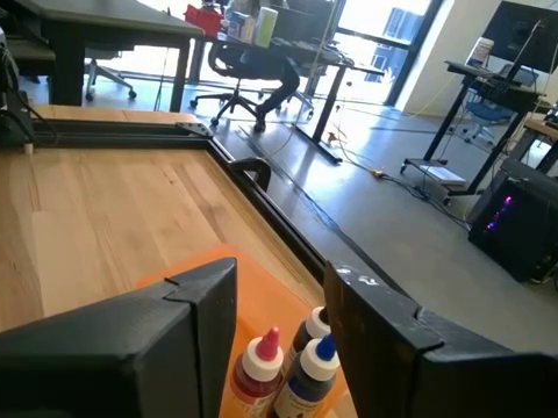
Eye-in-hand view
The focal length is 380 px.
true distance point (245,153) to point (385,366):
274 cm
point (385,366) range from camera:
7 cm
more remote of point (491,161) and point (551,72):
point (491,161)
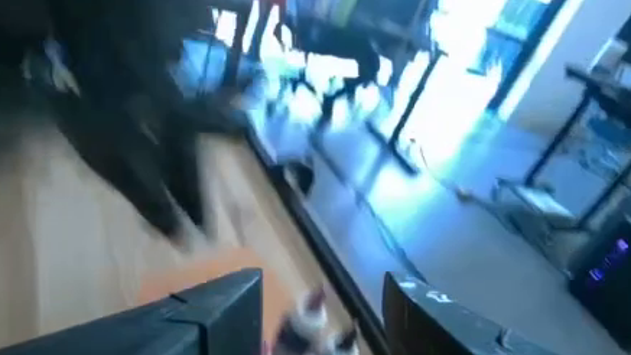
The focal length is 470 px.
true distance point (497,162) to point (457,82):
99 cm
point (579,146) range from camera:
399 cm
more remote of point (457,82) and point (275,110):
point (457,82)
